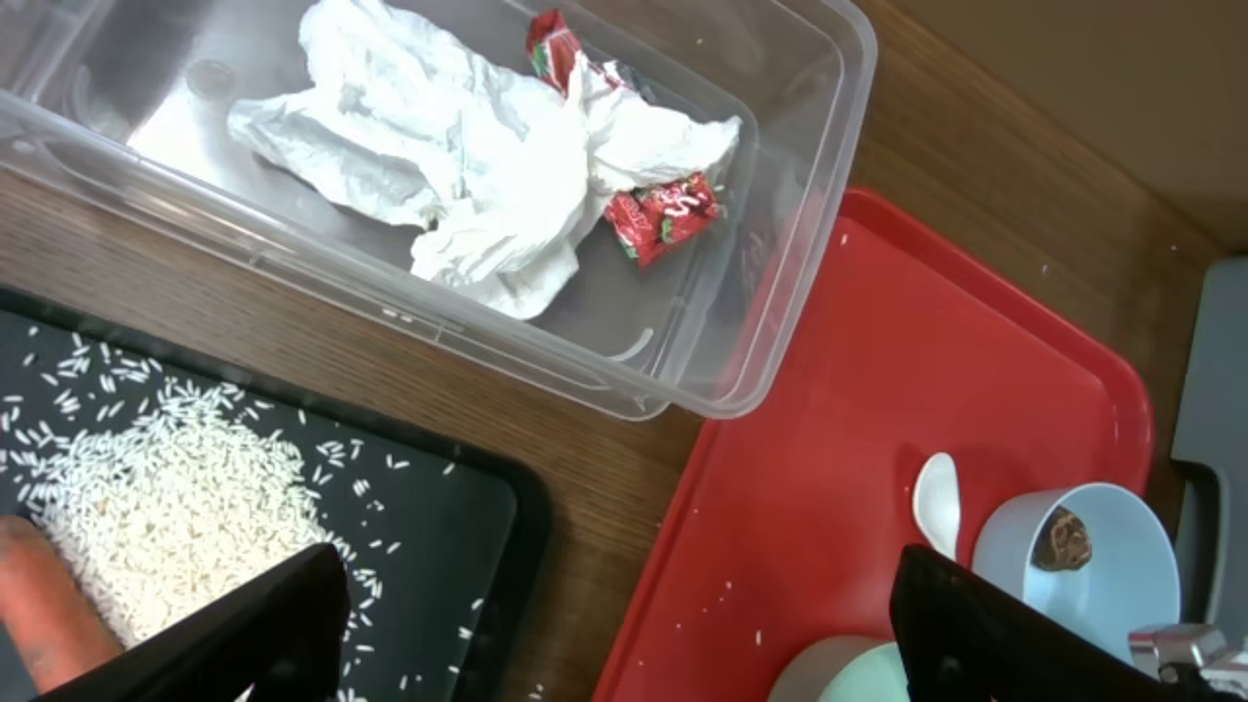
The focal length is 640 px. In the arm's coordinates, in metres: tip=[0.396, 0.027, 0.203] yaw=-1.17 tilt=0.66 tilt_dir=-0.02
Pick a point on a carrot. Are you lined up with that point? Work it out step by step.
Carrot: at (67, 644)
Going straight down, the gripper lands at: (486, 482)
Gap right in the image ~ -0.148 m
Gap up in the image ~ -0.055 m
Image right, in the arm's axes = (cos(yaw), sin(yaw)) = (cos(-1.17), sin(-1.17)) = (0.390, -0.921)
Image up, in the arm's axes = (-sin(yaw), cos(yaw)) = (0.921, 0.390)
Move = gap right * image right + gap up * image up = -0.148 * (0.390, -0.921) + (-0.055) * (0.921, 0.390) = (-0.108, 0.115) m
New position = tip + move = (0.396, 0.027) + (-0.108, 0.115) = (0.288, 0.142) m
Distance to move = sqrt((-0.108)**2 + 0.115**2) = 0.158 m
Lined up (within 0.02 m)? 0.158 >= 0.02, so no
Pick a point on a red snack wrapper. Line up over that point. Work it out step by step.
Red snack wrapper: at (660, 215)
Going straight down, the gripper lands at: (486, 482)
Gap right in the image ~ 0.080 m
Gap up in the image ~ 0.131 m
Image right, in the arm's axes = (cos(yaw), sin(yaw)) = (cos(-1.17), sin(-1.17)) = (0.390, -0.921)
Image up, in the arm's axes = (-sin(yaw), cos(yaw)) = (0.921, 0.390)
Move = gap right * image right + gap up * image up = 0.080 * (0.390, -0.921) + 0.131 * (0.921, 0.390) = (0.152, -0.023) m
New position = tip + move = (0.396, 0.027) + (0.152, -0.023) = (0.548, 0.004) m
Distance to move = sqrt(0.152**2 + (-0.023)**2) = 0.154 m
Lined up before the move (within 0.02 m)? 0.154 >= 0.02, so no
